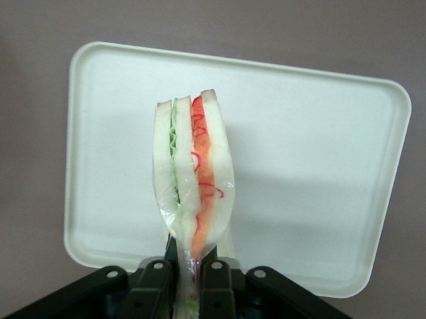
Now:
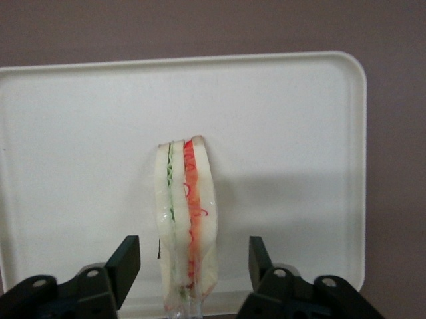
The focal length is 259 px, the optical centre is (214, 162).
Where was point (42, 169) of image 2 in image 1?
[113, 135]
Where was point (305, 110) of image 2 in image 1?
[350, 127]
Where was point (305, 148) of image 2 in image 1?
[343, 160]
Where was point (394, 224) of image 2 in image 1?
[405, 240]
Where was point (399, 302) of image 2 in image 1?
[393, 306]
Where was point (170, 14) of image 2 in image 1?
[251, 20]
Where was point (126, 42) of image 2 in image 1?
[207, 38]
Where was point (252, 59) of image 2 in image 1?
[314, 73]
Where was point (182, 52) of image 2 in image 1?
[254, 55]
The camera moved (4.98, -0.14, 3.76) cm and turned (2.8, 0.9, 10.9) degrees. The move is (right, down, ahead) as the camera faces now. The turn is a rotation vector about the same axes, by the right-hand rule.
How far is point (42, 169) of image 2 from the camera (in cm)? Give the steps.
In image 1: (113, 135)
Lens distortion: small
Corrected for the turn = (113, 135) rotated by (-2.8, -0.9, -10.9) degrees = (106, 168)
Shift in x = 106 - 42 = 64 px
Pixels from centre = 106 - 214 = -108 px
Depth = (focal length * move right - pixels from centre * move ahead) / shift = (259 * 4.98 - (-108) * 3.76) / 64 = (1289.82 - (-406.08)) / 64 = 1695.9 / 64 = 26.5 cm
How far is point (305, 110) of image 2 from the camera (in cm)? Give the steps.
In image 1: (350, 127)
Lens distortion: small
Corrected for the turn = (350, 127) rotated by (-2.8, -0.9, -10.9) degrees = (336, 116)
Shift in x = 336 - 305 = 31 px
Pixels from centre = 336 - 214 = 122 px
Depth = (focal length * move right - pixels from centre * move ahead) / shift = (259 * 4.98 - 122 * 3.76) / 31 = (1289.82 - 458.72) / 31 = 831.1 / 31 = 26.8 cm
